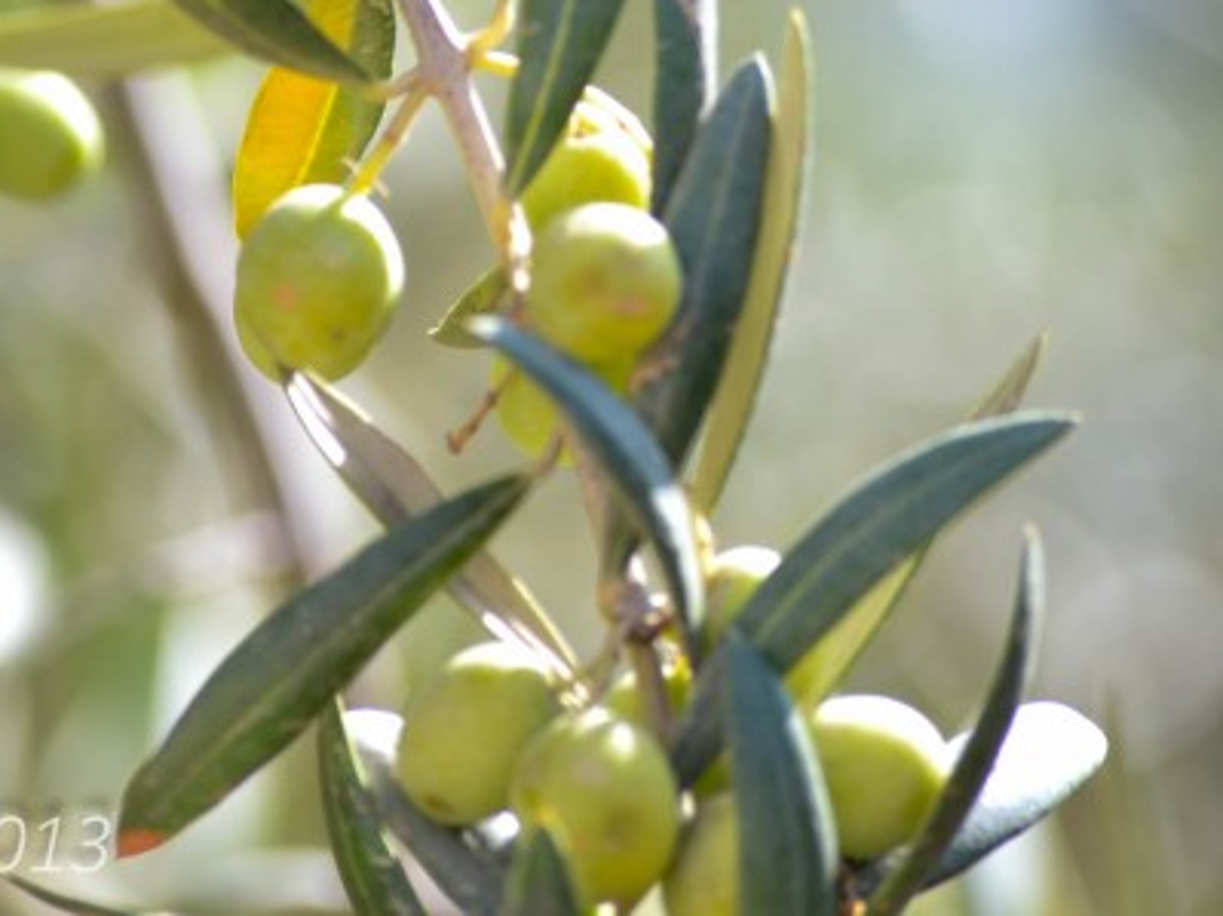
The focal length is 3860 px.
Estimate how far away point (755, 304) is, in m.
0.39
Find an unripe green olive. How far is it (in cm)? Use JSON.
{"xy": [320, 280], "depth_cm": 38.3}
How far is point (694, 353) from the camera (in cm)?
38.2
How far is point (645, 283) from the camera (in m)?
0.36
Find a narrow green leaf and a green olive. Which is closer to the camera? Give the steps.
Narrow green leaf: at (761, 274), depth ≈ 38.6 cm
Green olive: at (602, 804), depth ≈ 34.8 cm
Comparison: 34.8 < 38.6
Closer to the camera: green olive
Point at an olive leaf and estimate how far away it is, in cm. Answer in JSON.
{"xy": [304, 660], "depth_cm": 36.9}
